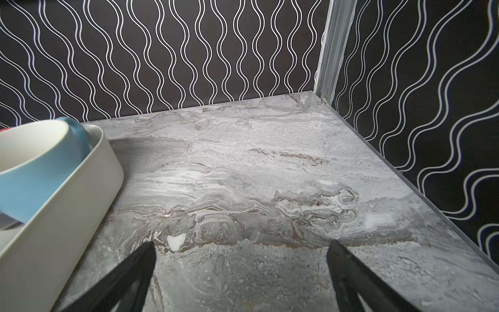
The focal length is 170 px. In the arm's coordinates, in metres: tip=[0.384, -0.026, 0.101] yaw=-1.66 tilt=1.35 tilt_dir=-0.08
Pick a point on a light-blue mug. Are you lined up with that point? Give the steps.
Light-blue mug: pixel (54, 146)
Spot straight below the gripper: (247, 300)
Error right in the image: about -0.168 m
Error up in the image: about 0.087 m
Image right, in the arm's axes = (cos(yaw), sin(yaw)) = (cos(-1.66), sin(-1.66)) = (-0.089, -0.996)
Image up, in the arm's axes = (-sin(yaw), cos(yaw)) = (0.996, -0.089)
Move = error right * image right + error up * image up = -0.168 * (-0.089, -0.996) + 0.087 * (0.996, -0.089) = (0.102, 0.160) m
Target = tip + move = (0.384, -0.026) + (0.102, 0.160) = (0.486, 0.134) m
Length of the move = sqrt(0.102^2 + 0.160^2) = 0.190 m
Lined up (within 0.02 m)? 0.190 >= 0.02, so no
